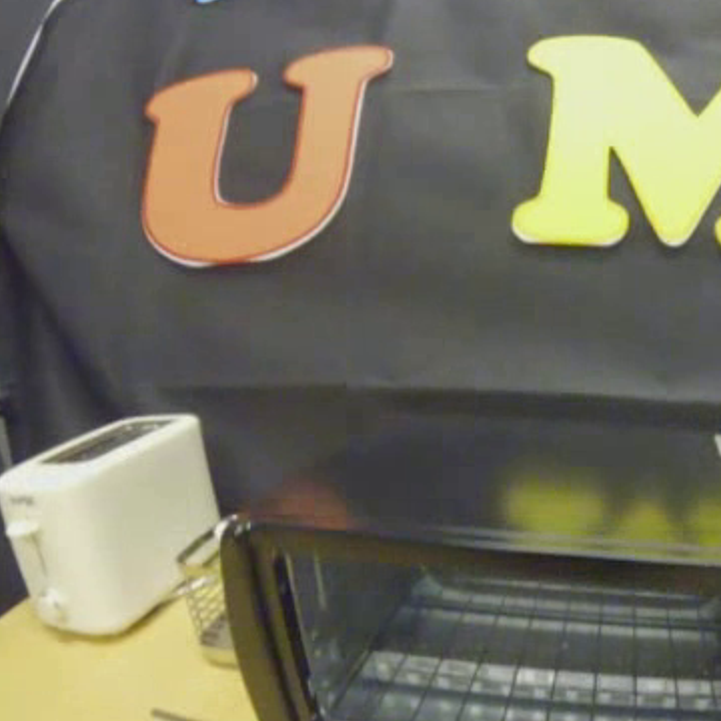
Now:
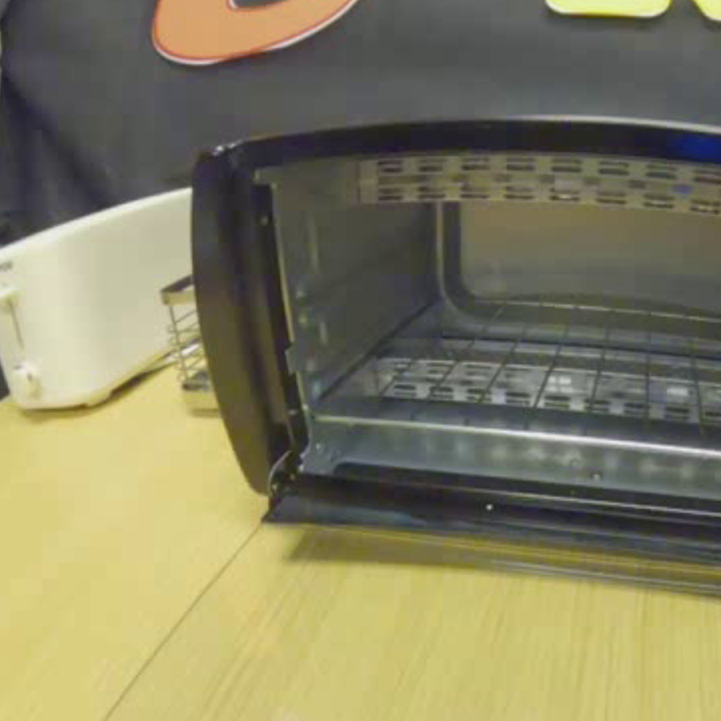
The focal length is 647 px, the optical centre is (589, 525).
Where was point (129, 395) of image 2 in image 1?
[148, 627]
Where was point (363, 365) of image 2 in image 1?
[365, 660]
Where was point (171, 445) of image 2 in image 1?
[196, 692]
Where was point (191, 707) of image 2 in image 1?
out of view
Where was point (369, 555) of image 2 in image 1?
out of view
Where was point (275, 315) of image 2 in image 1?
[296, 651]
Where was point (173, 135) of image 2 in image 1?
[168, 341]
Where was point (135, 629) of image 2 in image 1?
out of view
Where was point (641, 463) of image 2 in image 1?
out of view
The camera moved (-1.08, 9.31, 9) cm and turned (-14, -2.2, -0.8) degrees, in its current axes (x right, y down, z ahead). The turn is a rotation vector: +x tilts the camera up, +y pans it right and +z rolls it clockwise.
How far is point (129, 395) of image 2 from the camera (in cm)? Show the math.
Same point in image 1: (148, 627)
Lens distortion: too large to triangulate
Depth ≈ 40.5 cm
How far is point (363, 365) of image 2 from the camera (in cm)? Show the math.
Same point in image 1: (365, 660)
Lens distortion: too large to triangulate
Depth ≈ 30.5 cm
